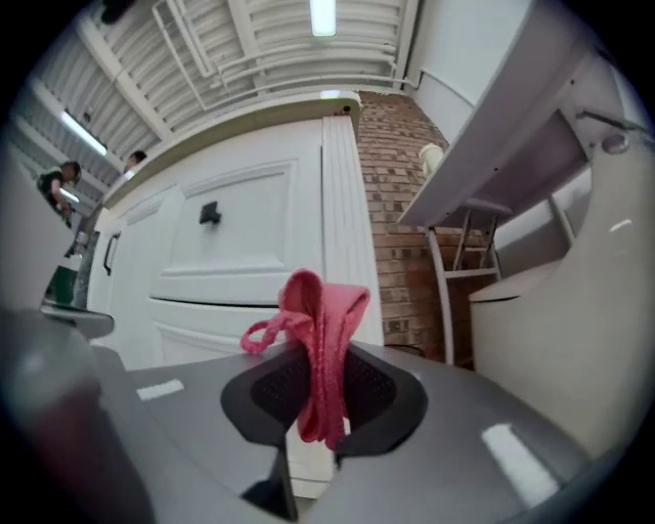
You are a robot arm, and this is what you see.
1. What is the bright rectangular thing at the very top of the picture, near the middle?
It is a ceiling light.
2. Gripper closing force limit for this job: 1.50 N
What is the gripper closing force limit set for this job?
The gripper closing force limit is 1.50 N.
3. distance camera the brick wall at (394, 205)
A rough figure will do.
The depth is 717 millimetres.
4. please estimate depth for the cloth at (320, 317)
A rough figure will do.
The cloth at (320, 317) sits about 94 millimetres away.
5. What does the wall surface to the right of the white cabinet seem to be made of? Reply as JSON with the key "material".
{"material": "brick"}
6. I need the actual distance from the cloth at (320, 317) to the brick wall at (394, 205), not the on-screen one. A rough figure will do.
Around 775 millimetres, point to point.
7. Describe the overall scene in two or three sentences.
A gripper is holding a piece of pinkish-red fabric in front of a white cabinet with dark handles. Behind it there is a reddish-brown wall, with white furniture on the right. Overhead is a white ceiling with pipes and bright lights, and people can be seen in the background on the left.
